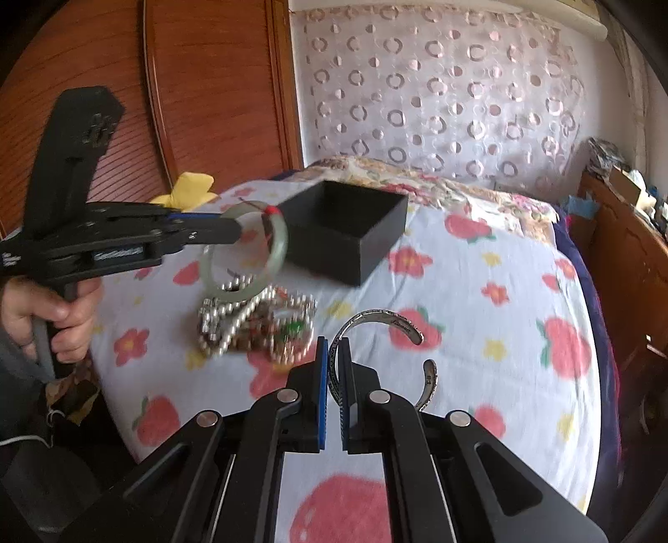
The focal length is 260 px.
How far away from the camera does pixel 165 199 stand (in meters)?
0.628

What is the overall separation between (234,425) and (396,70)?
219.3 centimetres

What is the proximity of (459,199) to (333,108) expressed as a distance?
59.13 inches

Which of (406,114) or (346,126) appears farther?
(346,126)

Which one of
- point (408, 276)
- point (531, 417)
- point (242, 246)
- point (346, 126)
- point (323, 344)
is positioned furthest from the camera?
point (346, 126)

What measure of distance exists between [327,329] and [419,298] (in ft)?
0.313

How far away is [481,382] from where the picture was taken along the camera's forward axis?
0.550 feet

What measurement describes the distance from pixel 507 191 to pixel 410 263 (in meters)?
1.973

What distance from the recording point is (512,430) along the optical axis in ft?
0.432

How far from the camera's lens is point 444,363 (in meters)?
0.186

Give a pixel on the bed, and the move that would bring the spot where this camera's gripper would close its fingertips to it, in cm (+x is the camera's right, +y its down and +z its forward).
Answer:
[480,284], offset (16.2, -3.3, 12.1)

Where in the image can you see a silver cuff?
(376, 324)

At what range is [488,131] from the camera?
4.624 feet

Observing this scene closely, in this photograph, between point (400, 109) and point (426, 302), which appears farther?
point (400, 109)

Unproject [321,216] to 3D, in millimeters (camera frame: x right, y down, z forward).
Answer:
(-17, -93, 361)

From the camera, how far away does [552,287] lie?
234mm

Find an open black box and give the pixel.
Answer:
(347, 228)

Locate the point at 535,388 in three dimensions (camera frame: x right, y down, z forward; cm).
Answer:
(17.0, 8.9, 15.1)

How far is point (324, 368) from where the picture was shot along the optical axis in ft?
0.317

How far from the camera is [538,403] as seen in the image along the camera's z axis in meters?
0.141
